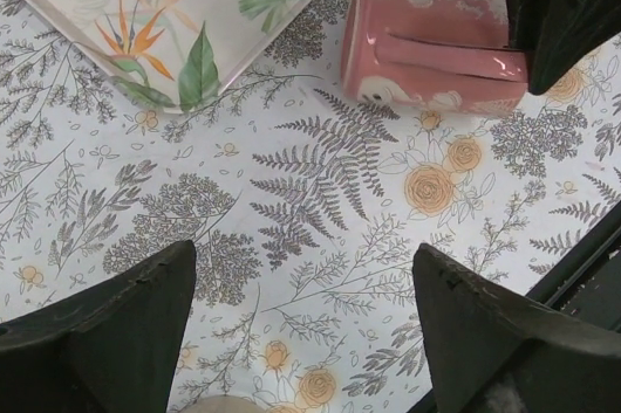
**Question:** Where does the handle lie, in centimetres, relative to the point between the gripper's closed fingertips? Use camera axes x right, y down, z forward.
**Answer:** [11.0, -9.1, 10.2]

**Question:** Find the displacement vector from the gripper fingertips to the mug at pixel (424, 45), in centimetres, with components along the camera axes, x right, y down, z forward.
**Answer:** [7.1, -10.8, 11.9]

